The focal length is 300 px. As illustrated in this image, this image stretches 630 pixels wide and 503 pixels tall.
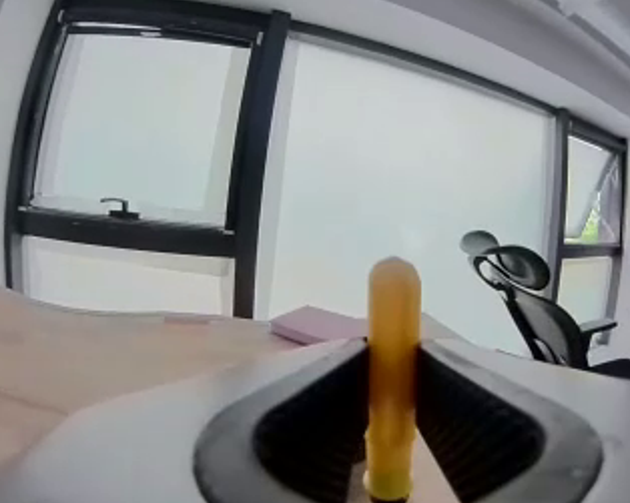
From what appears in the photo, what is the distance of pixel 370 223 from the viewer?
4.187 feet

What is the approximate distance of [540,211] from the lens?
1461mm

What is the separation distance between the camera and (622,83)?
3.441ft

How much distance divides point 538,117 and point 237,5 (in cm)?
171.1

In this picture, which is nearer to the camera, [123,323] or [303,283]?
[123,323]

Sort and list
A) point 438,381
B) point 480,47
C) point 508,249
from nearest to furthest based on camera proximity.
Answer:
point 438,381 < point 508,249 < point 480,47

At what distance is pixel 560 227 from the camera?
55.41 inches

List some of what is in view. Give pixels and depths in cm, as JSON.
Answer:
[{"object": "screwdriver", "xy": [394, 373], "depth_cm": 10.5}]

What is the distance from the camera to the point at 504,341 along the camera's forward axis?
155.8 centimetres

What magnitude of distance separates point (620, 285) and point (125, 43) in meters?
3.336

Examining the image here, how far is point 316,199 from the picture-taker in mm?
1217

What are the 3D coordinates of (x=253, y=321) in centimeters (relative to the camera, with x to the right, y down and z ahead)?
(-16.3, 18.6, 82.6)

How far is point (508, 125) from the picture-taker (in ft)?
4.339

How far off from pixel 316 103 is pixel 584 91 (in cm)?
137.4

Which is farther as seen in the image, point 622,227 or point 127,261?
point 622,227

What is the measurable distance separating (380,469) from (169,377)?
52.9cm

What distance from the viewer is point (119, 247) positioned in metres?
1.063

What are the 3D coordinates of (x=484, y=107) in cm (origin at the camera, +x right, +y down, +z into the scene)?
(86.3, -73.9, 127.8)
